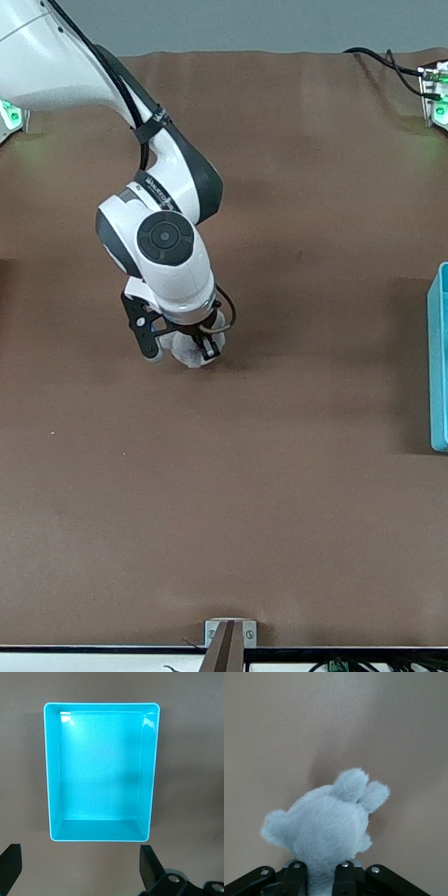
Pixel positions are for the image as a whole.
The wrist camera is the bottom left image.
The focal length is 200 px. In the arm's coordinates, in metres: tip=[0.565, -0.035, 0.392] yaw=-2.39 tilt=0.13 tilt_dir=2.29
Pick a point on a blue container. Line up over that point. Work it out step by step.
Blue container: at (101, 772)
Where the gripper would land: (89, 772)
Offset right in the image ~ 0.032 m
Offset up in the image ~ -0.001 m
Image right, in the arm's axes = (cos(yaw), sin(yaw)) = (cos(-2.39), sin(-2.39)) = (-0.731, -0.683)
Image up, in the arm's axes = (-sin(yaw), cos(yaw)) = (0.683, -0.731)
Move = offset right * image right + offset up * image up = 0.032 * (-0.731, -0.683) + (-0.001) * (0.683, -0.731) = (-0.024, -0.021) m
New position = tip + move = (0.565, -0.035) + (-0.024, -0.021) = (0.541, -0.056) m
Distance to move = sqrt((-0.024)**2 + (-0.021)**2) = 0.032 m
Lined up already (within 0.02 m)? 0.032 >= 0.02, so no
